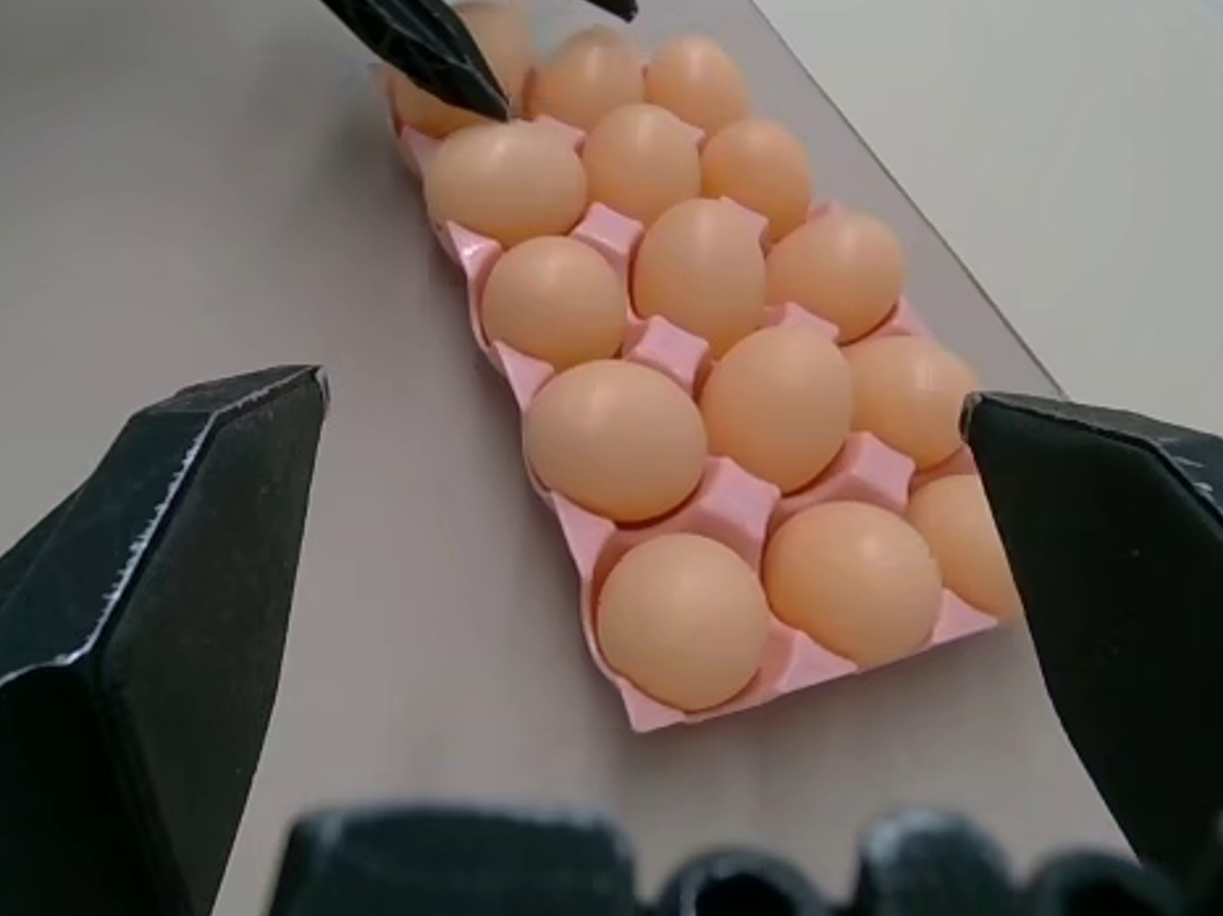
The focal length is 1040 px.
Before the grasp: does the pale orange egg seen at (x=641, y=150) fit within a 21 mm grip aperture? no
